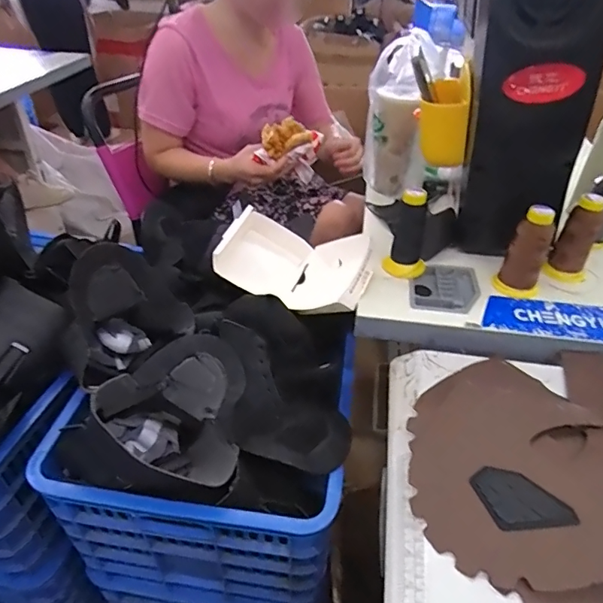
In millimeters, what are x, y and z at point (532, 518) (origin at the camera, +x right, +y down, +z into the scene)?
(201, 188, 406)

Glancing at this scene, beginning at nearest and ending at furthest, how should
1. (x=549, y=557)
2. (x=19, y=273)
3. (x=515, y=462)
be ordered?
1. (x=549, y=557)
2. (x=515, y=462)
3. (x=19, y=273)

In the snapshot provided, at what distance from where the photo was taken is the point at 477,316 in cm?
60.6

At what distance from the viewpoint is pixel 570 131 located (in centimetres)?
58.1

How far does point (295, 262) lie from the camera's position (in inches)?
28.70

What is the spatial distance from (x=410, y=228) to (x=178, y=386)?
37.9 centimetres

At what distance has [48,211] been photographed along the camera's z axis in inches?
60.50

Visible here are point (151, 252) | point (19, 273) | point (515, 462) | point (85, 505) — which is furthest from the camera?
point (151, 252)

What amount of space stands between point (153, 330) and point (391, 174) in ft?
1.614

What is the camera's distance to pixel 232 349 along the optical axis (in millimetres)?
617

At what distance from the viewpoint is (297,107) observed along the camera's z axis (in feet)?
3.454

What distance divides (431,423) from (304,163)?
1.978 feet

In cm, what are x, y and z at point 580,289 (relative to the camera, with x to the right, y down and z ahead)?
(39.2, -1.6, 65.6)

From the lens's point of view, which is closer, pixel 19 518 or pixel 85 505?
pixel 85 505

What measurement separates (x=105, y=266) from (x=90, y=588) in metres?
0.618

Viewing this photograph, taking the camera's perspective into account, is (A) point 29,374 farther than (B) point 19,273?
No

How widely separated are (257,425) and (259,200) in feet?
1.827

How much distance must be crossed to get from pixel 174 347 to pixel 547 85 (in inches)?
21.47

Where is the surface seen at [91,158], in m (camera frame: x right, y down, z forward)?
(-0.811, -0.553, 1.806)

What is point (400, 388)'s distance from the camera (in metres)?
0.560

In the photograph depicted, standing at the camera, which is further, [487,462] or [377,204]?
[377,204]

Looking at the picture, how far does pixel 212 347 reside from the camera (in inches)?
24.25

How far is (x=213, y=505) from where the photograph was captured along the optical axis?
1.916 feet
